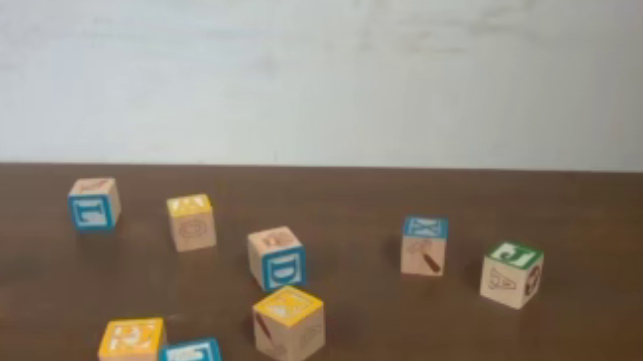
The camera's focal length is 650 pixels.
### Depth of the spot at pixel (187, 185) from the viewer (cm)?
About 60.1 cm

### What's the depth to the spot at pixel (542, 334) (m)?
About 0.388 m

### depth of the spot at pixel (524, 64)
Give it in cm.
About 58.0 cm

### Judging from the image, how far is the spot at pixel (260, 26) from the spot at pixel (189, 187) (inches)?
About 6.2 in

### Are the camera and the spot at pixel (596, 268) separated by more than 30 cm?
Yes

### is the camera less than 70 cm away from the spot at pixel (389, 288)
Yes

